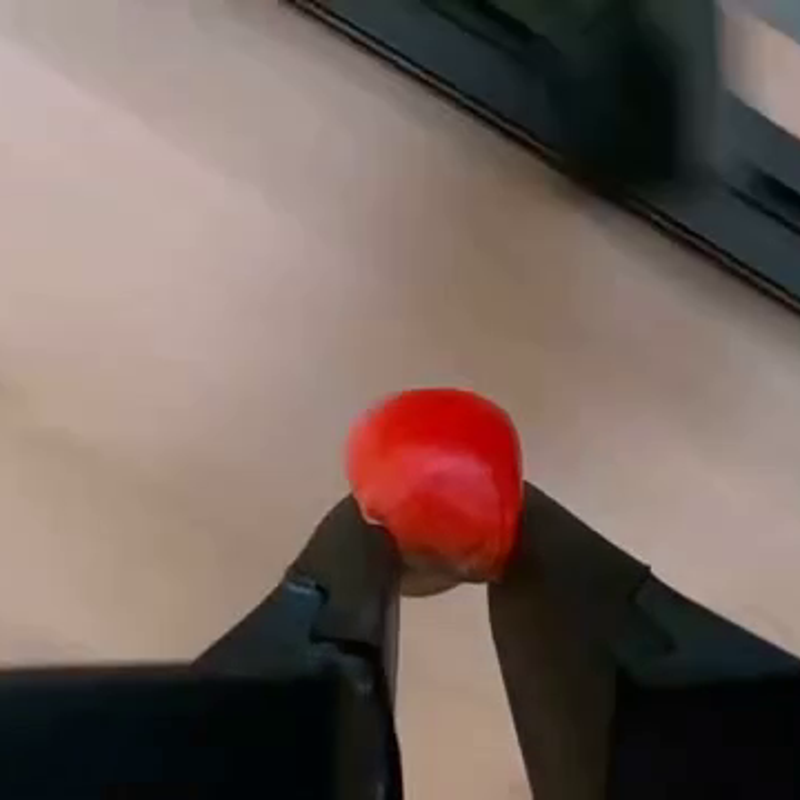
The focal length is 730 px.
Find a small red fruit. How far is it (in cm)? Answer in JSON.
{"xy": [432, 481], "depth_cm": 8.9}
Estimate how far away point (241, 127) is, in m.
0.146
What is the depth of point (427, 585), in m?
0.093
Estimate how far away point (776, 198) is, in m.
0.118
